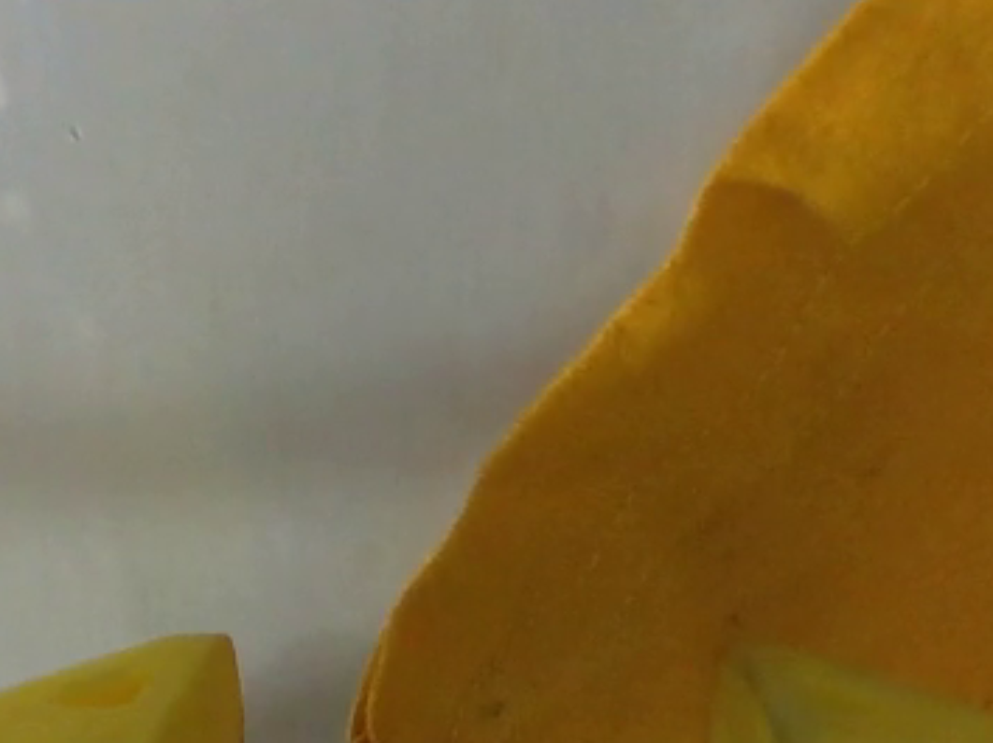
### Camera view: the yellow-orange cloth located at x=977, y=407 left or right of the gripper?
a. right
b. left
a.

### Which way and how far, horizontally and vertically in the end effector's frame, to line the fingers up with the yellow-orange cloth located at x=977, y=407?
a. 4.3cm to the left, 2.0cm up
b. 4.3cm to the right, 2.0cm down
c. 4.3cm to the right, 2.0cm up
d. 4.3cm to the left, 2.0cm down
c.

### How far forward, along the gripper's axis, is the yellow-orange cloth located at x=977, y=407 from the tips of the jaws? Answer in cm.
1.3cm.

